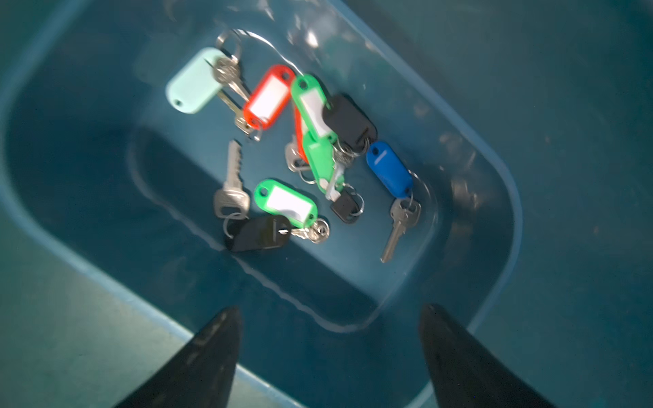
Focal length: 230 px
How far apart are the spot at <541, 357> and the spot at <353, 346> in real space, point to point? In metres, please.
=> 0.195 metres
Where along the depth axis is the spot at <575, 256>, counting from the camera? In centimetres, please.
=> The depth is 21.6 centimetres.
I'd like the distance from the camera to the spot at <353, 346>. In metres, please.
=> Depth: 0.166 metres.
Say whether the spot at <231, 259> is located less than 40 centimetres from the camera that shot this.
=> Yes
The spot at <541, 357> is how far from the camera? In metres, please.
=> 0.216 metres.
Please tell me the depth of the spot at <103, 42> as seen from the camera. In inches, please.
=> Roughly 4.2 inches.
